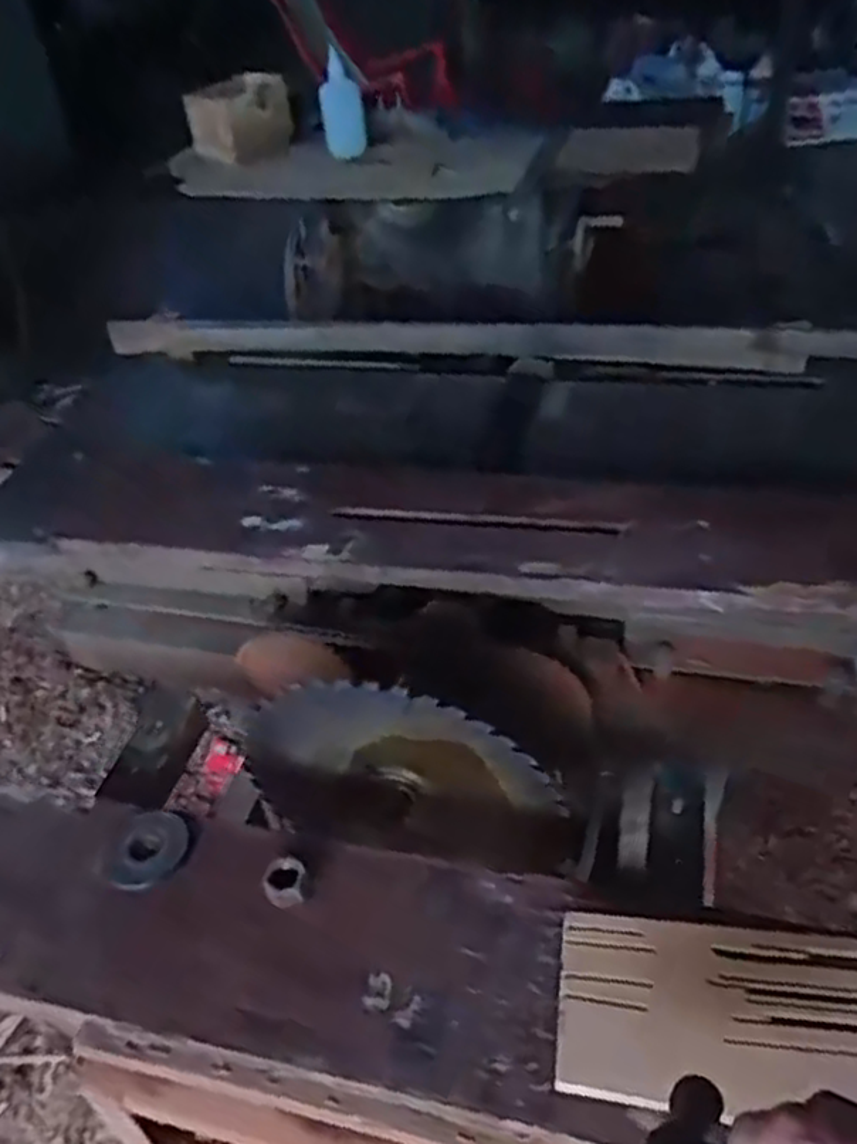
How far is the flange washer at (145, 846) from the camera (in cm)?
78.6
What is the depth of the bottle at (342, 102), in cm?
169.5
